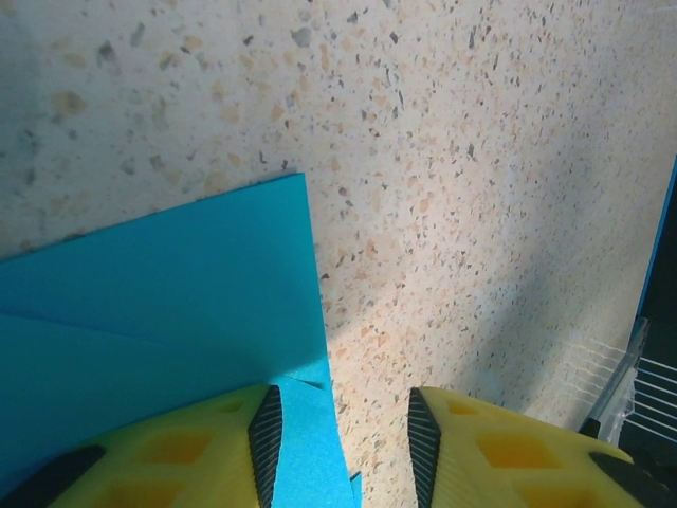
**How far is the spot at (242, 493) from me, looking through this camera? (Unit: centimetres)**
About 6.7 centimetres.

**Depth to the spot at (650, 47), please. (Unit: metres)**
About 0.243 metres.

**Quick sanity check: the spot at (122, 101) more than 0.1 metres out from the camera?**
No.

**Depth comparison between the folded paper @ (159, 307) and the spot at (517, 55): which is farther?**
The spot at (517, 55).

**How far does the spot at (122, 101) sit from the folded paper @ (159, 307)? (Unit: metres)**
About 0.033 metres.

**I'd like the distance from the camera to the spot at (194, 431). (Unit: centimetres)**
About 6.9 centimetres.

